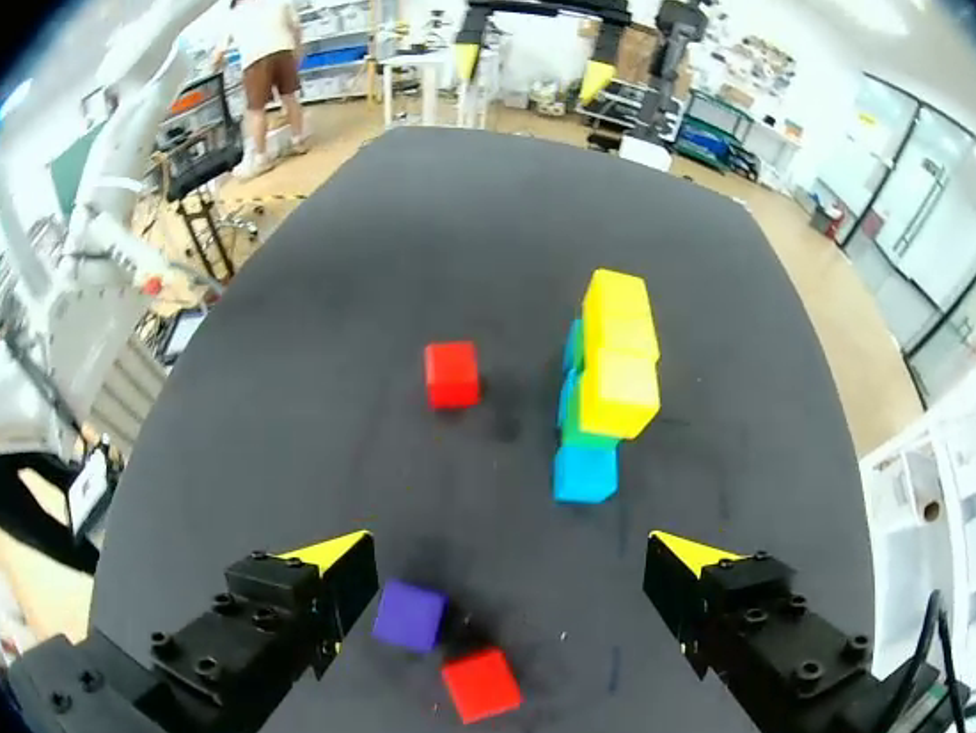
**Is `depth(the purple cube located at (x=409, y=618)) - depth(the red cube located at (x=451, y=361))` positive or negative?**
negative

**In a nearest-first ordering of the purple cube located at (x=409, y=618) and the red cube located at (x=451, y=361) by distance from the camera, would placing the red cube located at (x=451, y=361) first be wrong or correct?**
wrong

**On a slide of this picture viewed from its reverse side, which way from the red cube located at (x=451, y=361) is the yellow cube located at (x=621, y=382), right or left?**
left

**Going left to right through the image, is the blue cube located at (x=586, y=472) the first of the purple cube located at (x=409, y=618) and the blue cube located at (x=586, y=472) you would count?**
no

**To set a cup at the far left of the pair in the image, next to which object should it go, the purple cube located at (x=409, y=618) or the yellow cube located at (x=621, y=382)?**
the purple cube

